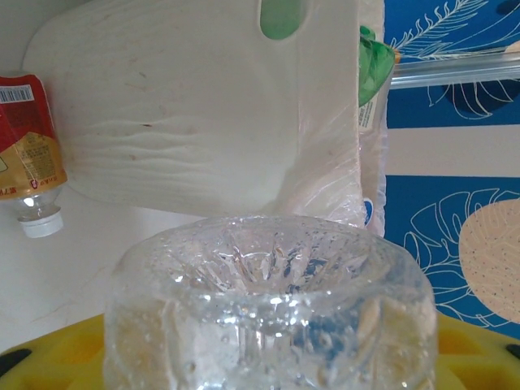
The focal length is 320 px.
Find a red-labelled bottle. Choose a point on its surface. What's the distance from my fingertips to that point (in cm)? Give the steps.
Where the fingertips would meet: pixel (265, 313), depth ≈ 9.4 cm
Red-labelled bottle: pixel (29, 155), depth ≈ 24.3 cm
Forward = object depth - fingertip depth = 24.3 - 9.4 = 14.9 cm
Right of the fingertips ≈ -17.9 cm
Down from the fingertips ≈ -6.5 cm
Distance = √(forward² + right² + down²) = √(14.9² + (-17.9)² + (-6.5)²) = 24.2 cm
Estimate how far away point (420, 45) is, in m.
0.648
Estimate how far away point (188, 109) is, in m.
0.208
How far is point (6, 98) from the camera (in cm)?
22.6
